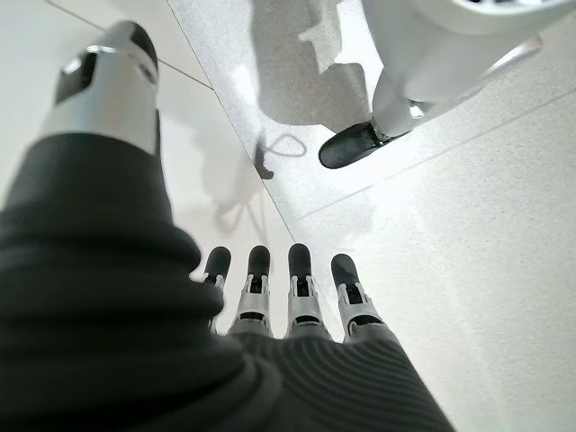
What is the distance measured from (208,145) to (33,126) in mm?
203

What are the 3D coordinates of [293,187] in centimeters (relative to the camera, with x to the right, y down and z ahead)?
(5.9, -6.6, 56.3)

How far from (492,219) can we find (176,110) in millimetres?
589

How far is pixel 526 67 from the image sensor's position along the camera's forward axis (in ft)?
1.473

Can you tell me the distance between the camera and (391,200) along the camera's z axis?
53.8 cm

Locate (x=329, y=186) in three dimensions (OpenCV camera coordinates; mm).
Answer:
(132, -67, 551)

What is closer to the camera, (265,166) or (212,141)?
(212,141)

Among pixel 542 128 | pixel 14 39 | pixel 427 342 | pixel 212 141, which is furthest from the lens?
pixel 427 342

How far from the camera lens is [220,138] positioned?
1.250 feet

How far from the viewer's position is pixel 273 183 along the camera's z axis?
1.861 feet

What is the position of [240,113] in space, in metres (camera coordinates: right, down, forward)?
(-0.050, -0.211, 0.535)

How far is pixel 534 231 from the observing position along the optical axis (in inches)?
19.85

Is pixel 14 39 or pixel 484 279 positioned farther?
pixel 484 279

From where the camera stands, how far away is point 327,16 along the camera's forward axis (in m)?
0.474

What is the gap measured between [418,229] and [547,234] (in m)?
0.232

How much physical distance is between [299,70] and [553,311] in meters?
0.698

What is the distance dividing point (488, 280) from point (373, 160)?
337 millimetres

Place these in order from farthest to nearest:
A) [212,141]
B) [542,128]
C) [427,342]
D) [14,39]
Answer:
[427,342] > [542,128] > [212,141] > [14,39]

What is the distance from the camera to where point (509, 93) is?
46.3cm

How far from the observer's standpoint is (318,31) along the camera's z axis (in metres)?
0.482

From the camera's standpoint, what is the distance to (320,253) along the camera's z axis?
1.931ft

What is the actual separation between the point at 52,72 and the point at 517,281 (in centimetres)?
76.1
